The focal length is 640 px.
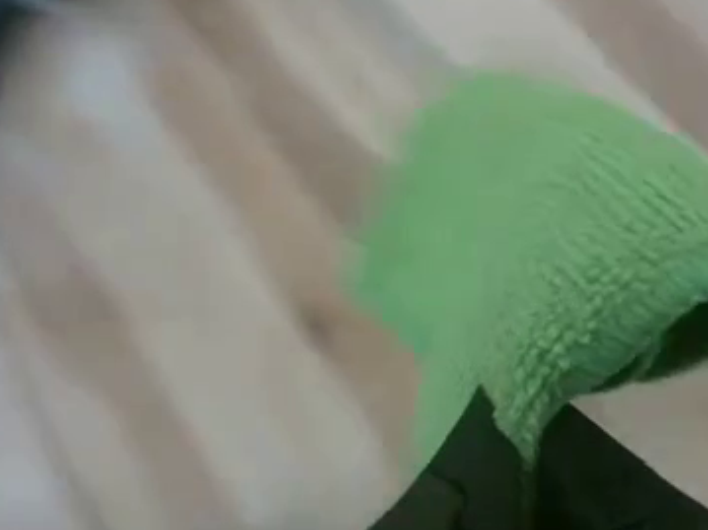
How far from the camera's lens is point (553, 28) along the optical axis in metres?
0.227

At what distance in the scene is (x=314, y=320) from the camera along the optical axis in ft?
0.903

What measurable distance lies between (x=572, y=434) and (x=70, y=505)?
33.8 cm

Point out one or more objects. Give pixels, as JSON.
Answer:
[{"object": "green towel", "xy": [555, 266]}]

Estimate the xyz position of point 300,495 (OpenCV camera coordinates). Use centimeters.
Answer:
(-2.2, 9.9, 27.5)

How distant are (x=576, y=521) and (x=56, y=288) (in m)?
0.348

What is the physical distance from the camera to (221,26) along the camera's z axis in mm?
310

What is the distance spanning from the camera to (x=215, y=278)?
305 millimetres

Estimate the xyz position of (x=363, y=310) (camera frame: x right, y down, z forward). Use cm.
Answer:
(0.5, 1.8, 26.2)

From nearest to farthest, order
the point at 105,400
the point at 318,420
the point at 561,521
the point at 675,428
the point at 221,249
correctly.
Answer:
the point at 561,521, the point at 675,428, the point at 318,420, the point at 221,249, the point at 105,400

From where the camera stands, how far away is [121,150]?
0.341 metres

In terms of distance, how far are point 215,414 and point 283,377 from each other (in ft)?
0.139

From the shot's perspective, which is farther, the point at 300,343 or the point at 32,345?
the point at 32,345

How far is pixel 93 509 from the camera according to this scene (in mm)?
341

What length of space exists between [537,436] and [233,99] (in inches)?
10.02

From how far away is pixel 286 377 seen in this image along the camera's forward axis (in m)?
0.282

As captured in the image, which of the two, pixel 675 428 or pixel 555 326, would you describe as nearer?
pixel 555 326

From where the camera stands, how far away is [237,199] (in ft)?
0.985
